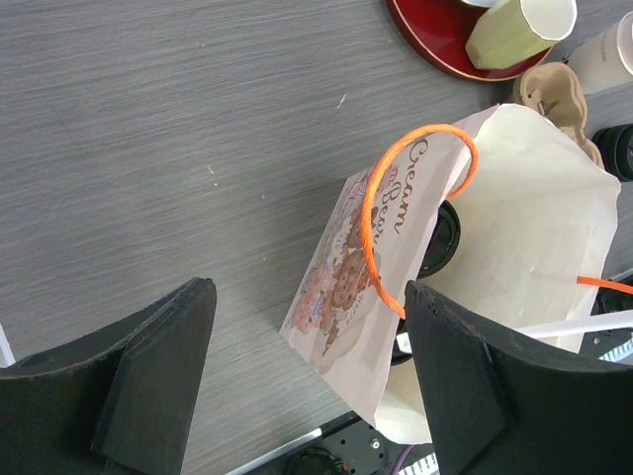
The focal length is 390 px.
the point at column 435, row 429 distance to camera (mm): 112
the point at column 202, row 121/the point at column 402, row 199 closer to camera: point at column 402, row 199
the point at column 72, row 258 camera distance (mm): 400
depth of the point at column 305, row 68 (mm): 479
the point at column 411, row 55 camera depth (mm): 523
